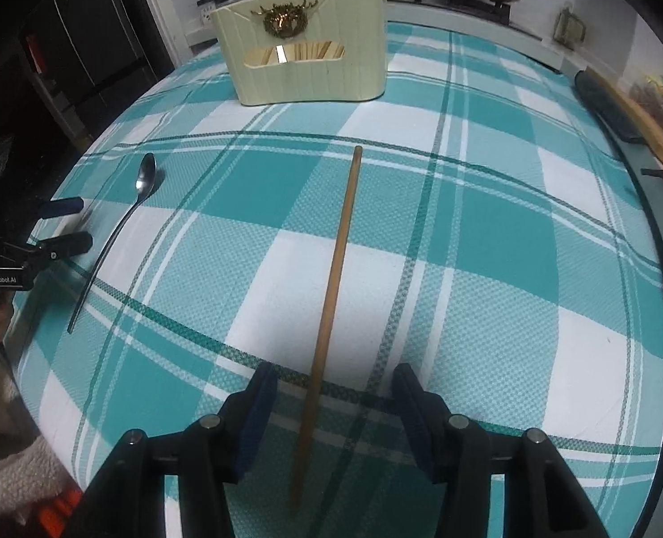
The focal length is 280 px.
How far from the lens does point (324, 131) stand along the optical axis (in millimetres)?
215

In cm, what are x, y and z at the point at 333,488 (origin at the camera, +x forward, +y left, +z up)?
(9.7, -0.1, -10.1)

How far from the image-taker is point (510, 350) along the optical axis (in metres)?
0.118

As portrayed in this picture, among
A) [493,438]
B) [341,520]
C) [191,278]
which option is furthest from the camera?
[191,278]

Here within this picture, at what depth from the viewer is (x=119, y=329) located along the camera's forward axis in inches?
5.74

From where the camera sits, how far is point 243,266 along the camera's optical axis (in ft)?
0.518

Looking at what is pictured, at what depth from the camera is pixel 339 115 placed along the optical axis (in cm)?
22.6

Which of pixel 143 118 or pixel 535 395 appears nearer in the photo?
pixel 535 395

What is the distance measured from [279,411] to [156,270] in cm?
12.8

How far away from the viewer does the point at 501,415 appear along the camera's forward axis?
0.337ft

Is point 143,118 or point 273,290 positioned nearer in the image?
point 273,290

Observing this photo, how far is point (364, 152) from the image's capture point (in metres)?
0.195

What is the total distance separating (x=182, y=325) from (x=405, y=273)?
0.432 feet

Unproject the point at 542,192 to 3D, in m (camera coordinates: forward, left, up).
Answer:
(0.165, -0.167, 0.066)

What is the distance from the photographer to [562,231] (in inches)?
5.79

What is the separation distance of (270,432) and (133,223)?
206 mm

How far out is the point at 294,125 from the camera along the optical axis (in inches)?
8.84

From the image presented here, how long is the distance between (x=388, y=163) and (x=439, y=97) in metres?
0.139

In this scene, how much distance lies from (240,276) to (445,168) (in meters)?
0.160

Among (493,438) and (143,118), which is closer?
(493,438)

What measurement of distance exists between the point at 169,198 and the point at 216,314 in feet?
0.415

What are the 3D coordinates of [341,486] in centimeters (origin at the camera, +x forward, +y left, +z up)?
(9.7, -0.5, -9.9)

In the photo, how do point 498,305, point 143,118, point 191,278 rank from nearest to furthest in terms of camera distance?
point 498,305 < point 191,278 < point 143,118
